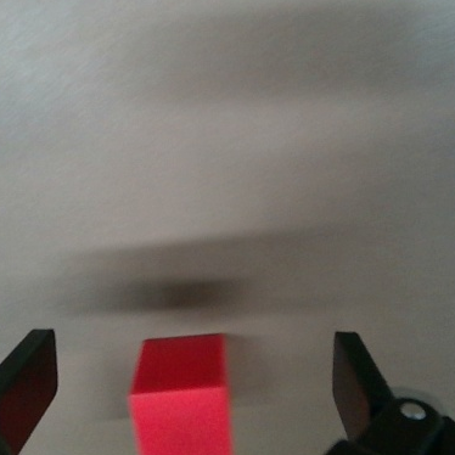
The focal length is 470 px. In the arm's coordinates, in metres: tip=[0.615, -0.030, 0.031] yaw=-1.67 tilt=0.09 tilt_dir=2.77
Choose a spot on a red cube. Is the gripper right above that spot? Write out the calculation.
Red cube: at (183, 400)
Going straight down, the gripper lands at: (201, 316)
Error right in the image ≈ -0.005 m
Error up in the image ≈ -0.015 m
Image right, in the arm's axes = (cos(yaw), sin(yaw)) = (cos(-1.67), sin(-1.67)) = (-0.099, -0.995)
Image up, in the arm's axes = (-sin(yaw), cos(yaw)) = (0.995, -0.099)
Move = error right × image right + error up × image up = -0.005 × (-0.099, -0.995) + (-0.015) × (0.995, -0.099) = (-0.014, 0.006) m
Goal = tip + move = (0.615, -0.030) + (-0.014, 0.006) = (0.601, -0.024) m
Length of the move = √((-0.014)² + 0.006²) = 0.015 m
Lined up (within 0.02 m)? 0.015 < 0.02, so yes
